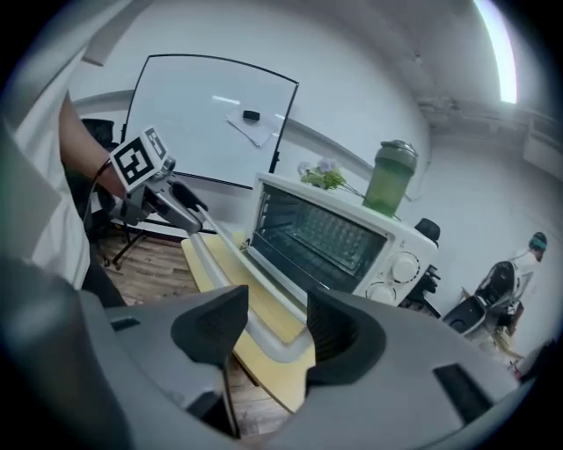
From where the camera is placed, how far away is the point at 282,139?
1117 mm

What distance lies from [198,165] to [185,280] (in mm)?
917

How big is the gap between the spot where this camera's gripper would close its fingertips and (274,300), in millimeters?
244

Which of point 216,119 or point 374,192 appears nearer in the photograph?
point 374,192

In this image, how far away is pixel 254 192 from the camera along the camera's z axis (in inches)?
14.66

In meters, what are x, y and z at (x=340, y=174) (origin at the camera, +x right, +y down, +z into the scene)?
(0.174, -0.138, 0.350)

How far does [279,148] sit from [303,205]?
0.87 m

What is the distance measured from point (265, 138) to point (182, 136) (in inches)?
22.61

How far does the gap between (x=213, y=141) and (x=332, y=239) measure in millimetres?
937

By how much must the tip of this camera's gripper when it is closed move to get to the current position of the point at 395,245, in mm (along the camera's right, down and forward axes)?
(186, -17, 61)

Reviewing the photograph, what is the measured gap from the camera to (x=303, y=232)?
0.57 m

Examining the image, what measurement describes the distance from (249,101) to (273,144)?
1.143 ft

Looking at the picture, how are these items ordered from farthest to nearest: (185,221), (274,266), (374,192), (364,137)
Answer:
(364,137) → (274,266) → (374,192) → (185,221)

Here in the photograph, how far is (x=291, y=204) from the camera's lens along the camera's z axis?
495mm

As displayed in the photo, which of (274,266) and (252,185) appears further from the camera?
(252,185)

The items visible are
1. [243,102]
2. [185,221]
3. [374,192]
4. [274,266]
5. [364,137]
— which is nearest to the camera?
[185,221]

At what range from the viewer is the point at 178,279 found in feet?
2.93

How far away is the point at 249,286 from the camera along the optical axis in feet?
1.06

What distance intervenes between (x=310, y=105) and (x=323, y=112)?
13.3 centimetres

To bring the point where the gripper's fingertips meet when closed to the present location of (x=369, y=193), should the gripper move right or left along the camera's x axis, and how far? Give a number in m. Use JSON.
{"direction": "right", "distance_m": 0.195}

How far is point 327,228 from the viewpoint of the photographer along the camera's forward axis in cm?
49.8

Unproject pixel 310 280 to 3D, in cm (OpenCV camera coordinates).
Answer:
(7.5, 14.2, 30.2)

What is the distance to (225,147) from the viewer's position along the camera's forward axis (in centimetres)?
80.0

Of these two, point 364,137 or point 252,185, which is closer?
point 252,185

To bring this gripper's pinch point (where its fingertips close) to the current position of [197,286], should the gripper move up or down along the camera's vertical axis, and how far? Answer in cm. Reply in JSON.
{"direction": "down", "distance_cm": 10.3}

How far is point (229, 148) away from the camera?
0.81 m

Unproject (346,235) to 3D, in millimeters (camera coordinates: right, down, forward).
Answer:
(240, 47, 453)
